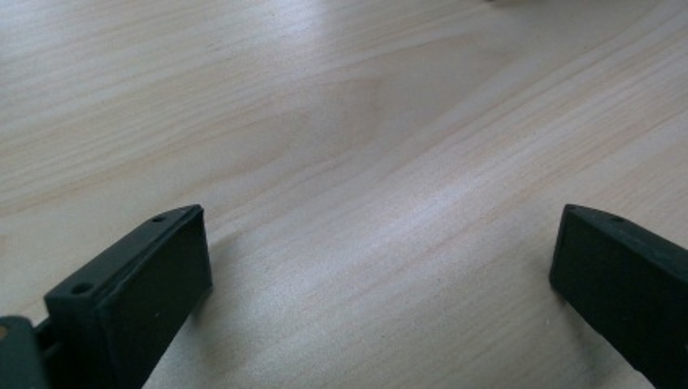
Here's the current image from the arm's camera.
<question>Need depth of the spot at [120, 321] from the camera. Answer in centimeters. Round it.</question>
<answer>6</answer>
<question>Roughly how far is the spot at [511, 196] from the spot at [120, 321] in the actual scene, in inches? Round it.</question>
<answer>4</answer>
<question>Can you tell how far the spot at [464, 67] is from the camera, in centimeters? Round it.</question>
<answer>13</answer>
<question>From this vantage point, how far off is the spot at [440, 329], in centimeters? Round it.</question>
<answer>9</answer>
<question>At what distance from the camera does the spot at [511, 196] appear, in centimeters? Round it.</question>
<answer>11</answer>
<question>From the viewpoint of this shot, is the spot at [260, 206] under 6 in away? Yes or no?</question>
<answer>Yes.</answer>
